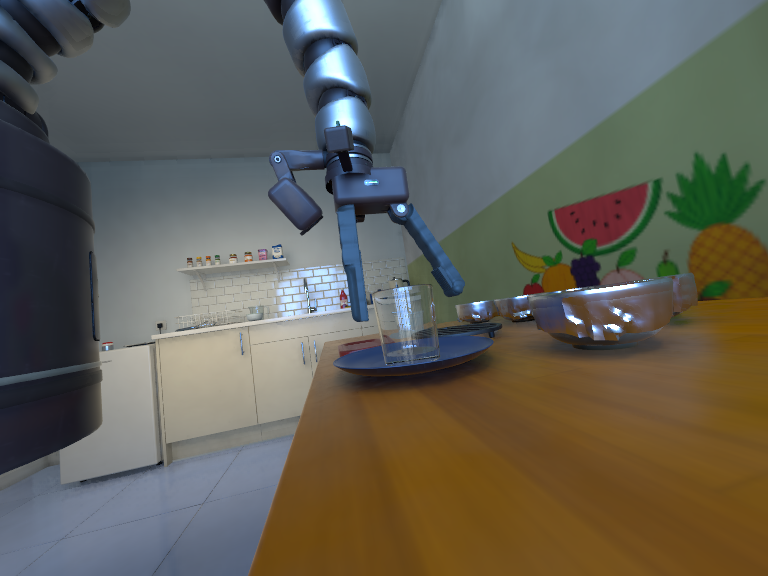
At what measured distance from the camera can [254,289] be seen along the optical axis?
2698 millimetres

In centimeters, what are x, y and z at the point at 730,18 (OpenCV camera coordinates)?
(71.2, -55.4, 57.1)

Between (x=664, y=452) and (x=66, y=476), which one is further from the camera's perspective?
(x=66, y=476)

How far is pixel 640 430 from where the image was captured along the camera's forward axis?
0.421 ft

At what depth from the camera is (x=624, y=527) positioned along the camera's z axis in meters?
0.080

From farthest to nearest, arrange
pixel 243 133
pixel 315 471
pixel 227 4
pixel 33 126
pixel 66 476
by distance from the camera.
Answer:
pixel 243 133
pixel 66 476
pixel 227 4
pixel 33 126
pixel 315 471

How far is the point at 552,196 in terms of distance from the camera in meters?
1.055

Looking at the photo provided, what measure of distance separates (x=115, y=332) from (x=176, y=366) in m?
1.000

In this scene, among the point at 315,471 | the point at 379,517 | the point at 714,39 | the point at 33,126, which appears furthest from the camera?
the point at 714,39

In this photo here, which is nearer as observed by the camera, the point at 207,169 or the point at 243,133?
the point at 243,133

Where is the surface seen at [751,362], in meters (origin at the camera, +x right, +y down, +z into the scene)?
(0.255, 0.052, 0.193)

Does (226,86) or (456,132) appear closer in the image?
(456,132)

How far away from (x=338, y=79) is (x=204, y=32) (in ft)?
6.725

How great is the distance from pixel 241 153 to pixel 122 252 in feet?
4.658

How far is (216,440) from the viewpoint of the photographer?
2.044 metres

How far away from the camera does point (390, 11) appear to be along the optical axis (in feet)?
5.463

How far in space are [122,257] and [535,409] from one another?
11.264 ft

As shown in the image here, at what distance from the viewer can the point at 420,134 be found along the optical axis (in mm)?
2213

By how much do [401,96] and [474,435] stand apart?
2.767 metres

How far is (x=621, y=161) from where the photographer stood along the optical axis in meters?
0.805

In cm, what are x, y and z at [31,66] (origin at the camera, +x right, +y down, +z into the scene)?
(-46.8, -29.4, 36.9)

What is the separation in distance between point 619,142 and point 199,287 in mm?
3044

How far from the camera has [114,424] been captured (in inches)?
73.41
